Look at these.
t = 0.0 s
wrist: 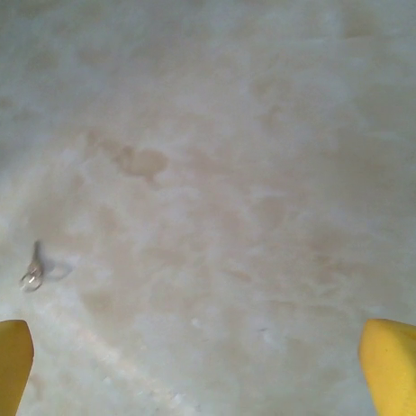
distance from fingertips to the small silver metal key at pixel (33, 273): 23.7 cm.
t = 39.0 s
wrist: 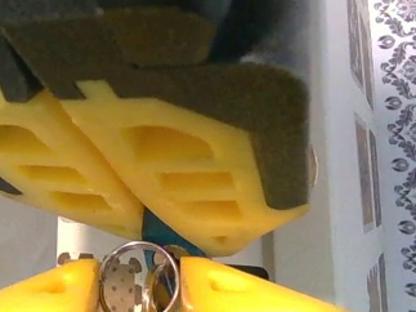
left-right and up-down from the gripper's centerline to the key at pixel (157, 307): Right: 0.3 cm / down: 0.5 cm.
